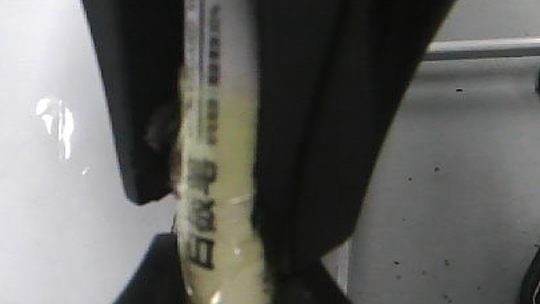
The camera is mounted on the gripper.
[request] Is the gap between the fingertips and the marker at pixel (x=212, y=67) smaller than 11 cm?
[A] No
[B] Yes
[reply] [B]
